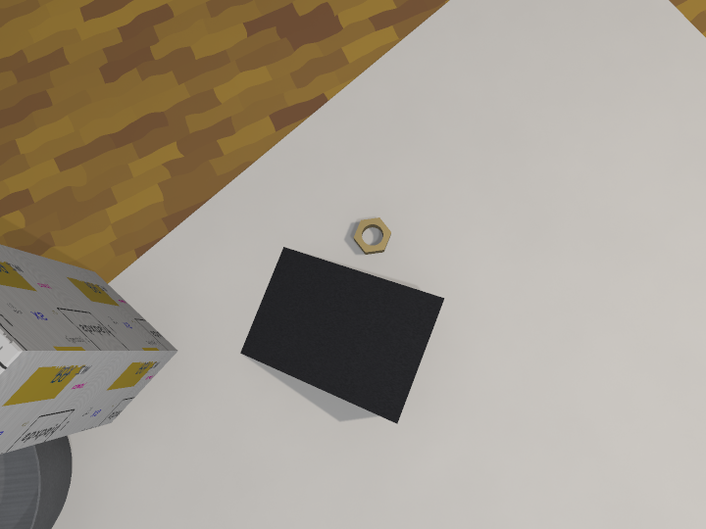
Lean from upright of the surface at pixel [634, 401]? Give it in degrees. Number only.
90

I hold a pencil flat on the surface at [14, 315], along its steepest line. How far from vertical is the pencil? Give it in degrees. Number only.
0

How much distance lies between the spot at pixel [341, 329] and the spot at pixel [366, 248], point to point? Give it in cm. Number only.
5.3

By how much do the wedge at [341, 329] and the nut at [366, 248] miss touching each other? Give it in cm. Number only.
1.3

